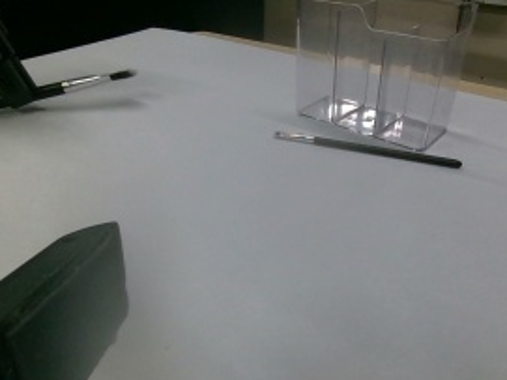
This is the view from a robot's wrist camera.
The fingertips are 83 mm off the table.
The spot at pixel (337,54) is 62 mm above the table.
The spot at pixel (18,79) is 35 mm above the table.
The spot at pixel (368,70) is 56 mm above the table.
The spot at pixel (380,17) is 81 mm above the table.
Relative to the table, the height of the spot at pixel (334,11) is 93 mm.
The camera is 155 mm above the table.
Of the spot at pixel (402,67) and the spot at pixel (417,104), the spot at pixel (402,67) is higher.
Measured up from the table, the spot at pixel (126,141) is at 0 mm.
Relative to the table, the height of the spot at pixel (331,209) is 0 mm.
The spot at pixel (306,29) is 76 mm above the table.
